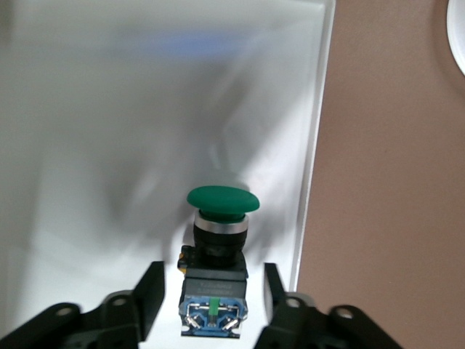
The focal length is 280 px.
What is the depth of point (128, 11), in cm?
16.2
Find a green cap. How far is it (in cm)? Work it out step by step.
Location: (221, 203)
Edges: (188, 201), (258, 207)
Span in pixels = sqrt((258 - 188)^2 + (207 - 201)^2) = 70 px
Actual span: about 4.1 cm
Distance from the camera = focal length * actual span / span in pixels = 280 * 4.1 / 70 = 16.4 cm
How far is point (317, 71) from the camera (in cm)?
17.4
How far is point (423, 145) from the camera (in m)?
0.259
